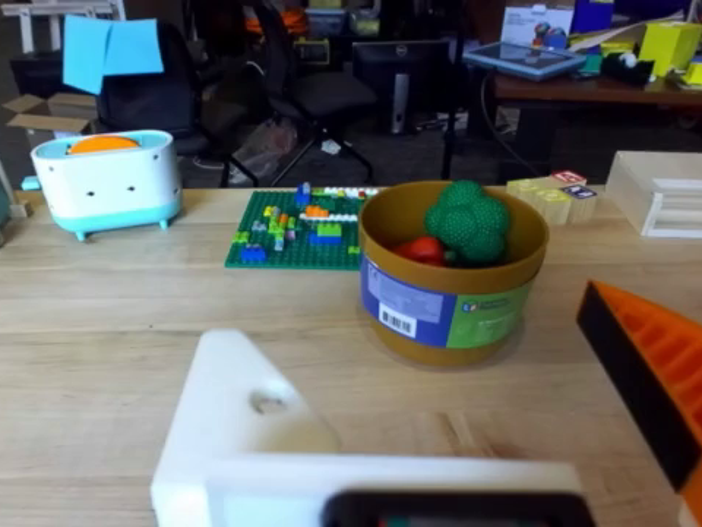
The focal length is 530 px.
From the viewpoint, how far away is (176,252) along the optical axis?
548mm

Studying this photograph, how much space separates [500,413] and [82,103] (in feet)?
9.43

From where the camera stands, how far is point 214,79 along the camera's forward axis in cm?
281.8

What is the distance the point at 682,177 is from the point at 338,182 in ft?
7.39

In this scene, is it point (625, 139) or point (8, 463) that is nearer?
point (8, 463)

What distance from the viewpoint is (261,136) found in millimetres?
2943

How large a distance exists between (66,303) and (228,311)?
0.489 feet

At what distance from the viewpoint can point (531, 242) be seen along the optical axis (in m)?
0.42

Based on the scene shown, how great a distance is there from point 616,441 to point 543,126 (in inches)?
53.03

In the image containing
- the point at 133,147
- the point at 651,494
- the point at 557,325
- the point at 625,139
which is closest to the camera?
the point at 651,494

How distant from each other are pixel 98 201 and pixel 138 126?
1.59 metres

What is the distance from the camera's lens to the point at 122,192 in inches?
21.32

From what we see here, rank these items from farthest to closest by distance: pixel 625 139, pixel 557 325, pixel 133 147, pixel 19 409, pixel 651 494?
1. pixel 625 139
2. pixel 133 147
3. pixel 557 325
4. pixel 19 409
5. pixel 651 494

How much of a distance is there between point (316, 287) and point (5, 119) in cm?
354.2

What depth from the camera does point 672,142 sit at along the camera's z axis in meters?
3.20

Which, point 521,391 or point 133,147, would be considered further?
point 133,147

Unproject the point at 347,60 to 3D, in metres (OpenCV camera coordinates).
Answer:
(-0.024, -1.214, 3.207)

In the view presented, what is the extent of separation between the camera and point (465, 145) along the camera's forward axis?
3199 millimetres

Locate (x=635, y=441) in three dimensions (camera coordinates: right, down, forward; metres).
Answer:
(0.190, 0.119, 0.361)

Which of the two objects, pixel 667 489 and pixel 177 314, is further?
pixel 177 314

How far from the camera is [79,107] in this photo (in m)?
2.64

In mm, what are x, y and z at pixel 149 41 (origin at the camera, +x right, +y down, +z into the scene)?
(-656, -722, 1726)

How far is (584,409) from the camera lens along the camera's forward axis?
1.257 ft
